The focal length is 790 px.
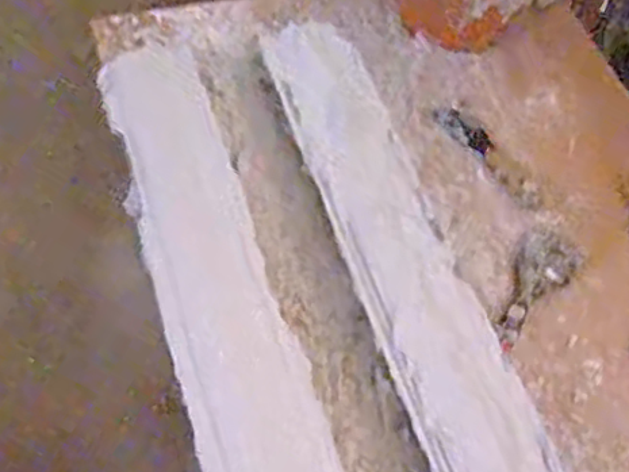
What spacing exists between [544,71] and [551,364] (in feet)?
1.455

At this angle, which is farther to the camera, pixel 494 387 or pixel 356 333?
pixel 356 333

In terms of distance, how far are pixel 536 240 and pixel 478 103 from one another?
218 millimetres

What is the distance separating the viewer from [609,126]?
3.200 ft

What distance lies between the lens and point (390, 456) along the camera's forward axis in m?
0.699

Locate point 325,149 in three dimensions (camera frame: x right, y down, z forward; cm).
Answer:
(1.6, -9.4, 88.9)

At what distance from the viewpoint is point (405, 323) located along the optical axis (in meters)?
0.738

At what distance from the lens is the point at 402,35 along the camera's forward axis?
1.032 meters

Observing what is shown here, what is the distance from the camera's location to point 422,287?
75.8cm

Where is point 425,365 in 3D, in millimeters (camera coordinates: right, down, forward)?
(102, 118, 705)

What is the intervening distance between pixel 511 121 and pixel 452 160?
0.111 metres

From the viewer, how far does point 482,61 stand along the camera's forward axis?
1.029 meters

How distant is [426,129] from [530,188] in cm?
14.4

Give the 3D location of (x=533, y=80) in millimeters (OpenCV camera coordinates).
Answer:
(288, -202, 1022)

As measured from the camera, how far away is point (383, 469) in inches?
27.27

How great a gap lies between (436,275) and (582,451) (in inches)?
8.60

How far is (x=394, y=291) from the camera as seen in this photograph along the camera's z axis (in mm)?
762

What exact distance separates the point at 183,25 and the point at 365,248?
44.0 cm

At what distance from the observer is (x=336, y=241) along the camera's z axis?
2.719 feet
